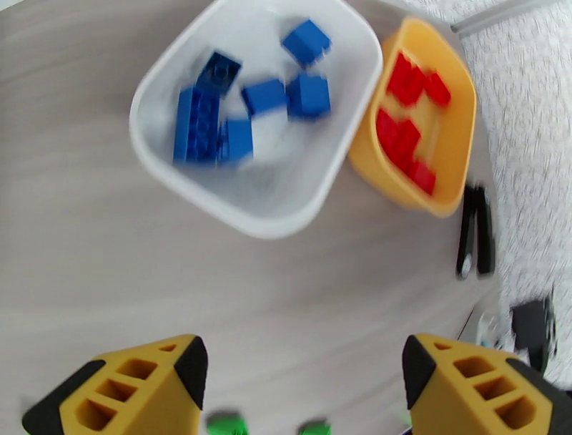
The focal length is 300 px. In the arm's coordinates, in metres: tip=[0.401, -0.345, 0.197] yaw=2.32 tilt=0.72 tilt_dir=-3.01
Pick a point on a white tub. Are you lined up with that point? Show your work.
White tub: pixel (243, 223)
Spot straight below the gripper: (204, 280)
Offset right in the picture ≈ 0.016 m
Offset up in the picture ≈ 0.049 m
Picture right, in the arm's axes = (cos(yaw), sin(yaw)) = (cos(2.32), sin(2.32)) = (-0.681, 0.732)
Picture up, in the arm's axes = (-sin(yaw), cos(yaw)) = (-0.732, -0.681)
Move = offset right * picture right + offset up * picture up = 0.016 * (-0.681, 0.732) + 0.049 * (-0.732, -0.681) = (-0.047, -0.022) m
New position = tip + move = (0.401, -0.345) + (-0.047, -0.022) = (0.354, -0.367) m
Distance to move = sqrt((-0.047)^2 + (-0.022)^2) = 0.052 m
Lined up (within 0.02 m)? 0.052 >= 0.02, so no
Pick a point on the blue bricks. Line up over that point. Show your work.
Blue bricks: pixel (204, 132)
Spot straight below the gripper: (204, 280)
Offset right in the picture ≈ -0.009 m
Offset up in the picture ≈ 0.124 m
Picture right, in the arm's axes = (cos(yaw), sin(yaw)) = (cos(2.32), sin(2.32)) = (-0.681, 0.732)
Picture up, in the arm's axes = (-sin(yaw), cos(yaw)) = (-0.732, -0.681)
Move = offset right * picture right + offset up * picture up = -0.009 * (-0.681, 0.732) + 0.124 * (-0.732, -0.681) = (-0.085, -0.091) m
New position = tip + move = (0.401, -0.345) + (-0.085, -0.091) = (0.316, -0.436) m
Distance to move = sqrt((-0.085)^2 + (-0.091)^2) = 0.125 m
Lined up before the move (within 0.02 m)? 0.125 >= 0.02, so no
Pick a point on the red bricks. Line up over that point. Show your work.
Red bricks: pixel (407, 132)
Spot straight below the gripper: (204, 280)
Offset right in the picture ≈ 0.221 m
Offset up in the picture ≈ 0.164 m
Picture right, in the arm's axes = (cos(yaw), sin(yaw)) = (cos(2.32), sin(2.32)) = (-0.681, 0.732)
Picture up, in the arm's axes = (-sin(yaw), cos(yaw)) = (-0.732, -0.681)
Move = offset right * picture right + offset up * picture up = 0.221 * (-0.681, 0.732) + 0.164 * (-0.732, -0.681) = (-0.271, 0.050) m
New position = tip + move = (0.401, -0.345) + (-0.271, 0.050) = (0.130, -0.295) m
Distance to move = sqrt((-0.271)^2 + 0.050^2) = 0.276 m
Lined up before the move (within 0.02 m)? 0.276 >= 0.02, so no
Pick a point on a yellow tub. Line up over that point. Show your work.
Yellow tub: pixel (461, 128)
Spot straight below the gripper: (204, 280)
Offset right in the picture ≈ 0.319 m
Offset up in the picture ≈ 0.188 m
Picture right, in the arm's axes = (cos(yaw), sin(yaw)) = (cos(2.32), sin(2.32)) = (-0.681, 0.732)
Picture up, in the arm's axes = (-sin(yaw), cos(yaw)) = (-0.732, -0.681)
Move = offset right * picture right + offset up * picture up = 0.319 * (-0.681, 0.732) + 0.188 * (-0.732, -0.681) = (-0.355, 0.105) m
New position = tip + move = (0.401, -0.345) + (-0.355, 0.105) = (0.046, -0.240) m
Distance to move = sqrt((-0.355)^2 + 0.105^2) = 0.370 m
Lined up before the move (within 0.02 m)? 0.370 >= 0.02, so no
